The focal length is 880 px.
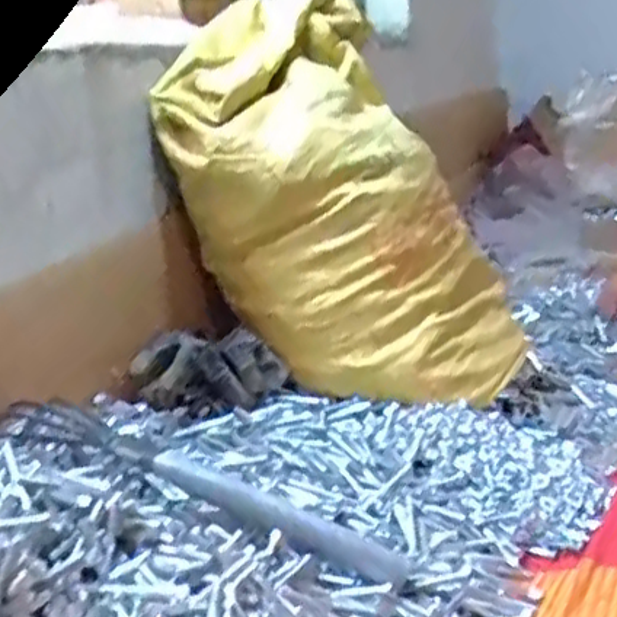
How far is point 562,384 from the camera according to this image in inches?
40.11

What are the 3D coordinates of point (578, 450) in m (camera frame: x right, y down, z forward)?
(0.271, 0.142, 0.874)

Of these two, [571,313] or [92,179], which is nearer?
[92,179]

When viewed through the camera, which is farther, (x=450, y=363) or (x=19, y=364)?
(x=450, y=363)

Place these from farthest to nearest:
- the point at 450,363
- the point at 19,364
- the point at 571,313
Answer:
the point at 571,313
the point at 450,363
the point at 19,364

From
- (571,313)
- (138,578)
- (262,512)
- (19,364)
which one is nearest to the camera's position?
(138,578)

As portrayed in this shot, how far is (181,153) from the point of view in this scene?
86.6cm

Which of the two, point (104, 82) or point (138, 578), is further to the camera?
point (104, 82)

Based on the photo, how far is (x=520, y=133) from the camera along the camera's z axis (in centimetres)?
286.4

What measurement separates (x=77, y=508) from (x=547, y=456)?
0.47 m

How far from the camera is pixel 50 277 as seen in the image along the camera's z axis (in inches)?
29.13

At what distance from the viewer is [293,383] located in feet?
2.96

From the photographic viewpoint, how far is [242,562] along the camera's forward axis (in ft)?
1.73

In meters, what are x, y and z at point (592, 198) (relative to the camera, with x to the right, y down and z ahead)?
(0.623, -0.240, 1.926)

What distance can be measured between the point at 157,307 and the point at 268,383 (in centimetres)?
13.6

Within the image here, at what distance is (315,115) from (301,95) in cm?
8.2

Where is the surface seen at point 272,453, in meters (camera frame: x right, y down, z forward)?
(-0.032, 0.131, 0.789)

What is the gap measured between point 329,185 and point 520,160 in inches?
73.46

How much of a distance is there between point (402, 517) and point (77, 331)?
323mm

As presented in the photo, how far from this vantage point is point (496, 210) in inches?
85.94

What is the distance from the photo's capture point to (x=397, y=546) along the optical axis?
0.68 meters

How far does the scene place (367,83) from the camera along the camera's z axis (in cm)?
100.4

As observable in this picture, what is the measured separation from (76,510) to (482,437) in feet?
1.34
